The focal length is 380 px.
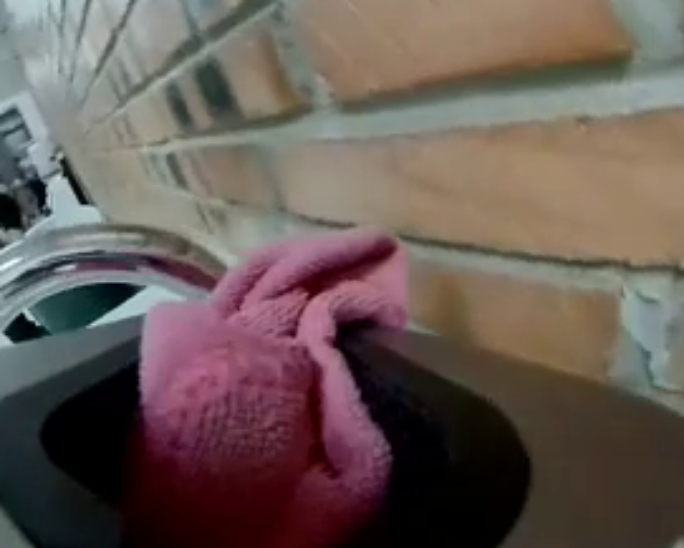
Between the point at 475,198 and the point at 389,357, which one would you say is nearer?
the point at 389,357

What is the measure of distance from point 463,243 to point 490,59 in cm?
7.4

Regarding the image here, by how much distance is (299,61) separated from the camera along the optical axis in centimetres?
14.2

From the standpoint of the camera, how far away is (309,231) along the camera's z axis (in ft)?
0.782

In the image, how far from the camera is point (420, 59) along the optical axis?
107mm

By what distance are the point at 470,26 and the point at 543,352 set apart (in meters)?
0.130

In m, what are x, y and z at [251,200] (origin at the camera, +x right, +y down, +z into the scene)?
(-0.066, -0.052, 0.273)

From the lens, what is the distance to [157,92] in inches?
11.05

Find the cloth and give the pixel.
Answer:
(261, 410)

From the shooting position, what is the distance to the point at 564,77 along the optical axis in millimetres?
85

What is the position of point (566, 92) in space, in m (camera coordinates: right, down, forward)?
(0.060, -0.041, 0.087)

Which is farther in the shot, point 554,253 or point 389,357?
point 554,253

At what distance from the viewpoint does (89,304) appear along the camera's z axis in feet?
5.518

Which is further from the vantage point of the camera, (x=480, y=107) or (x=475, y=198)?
(x=475, y=198)

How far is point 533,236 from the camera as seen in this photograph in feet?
0.417

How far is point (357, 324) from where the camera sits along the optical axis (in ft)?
0.361

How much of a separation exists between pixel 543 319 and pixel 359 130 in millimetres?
102

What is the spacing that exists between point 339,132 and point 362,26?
52 millimetres
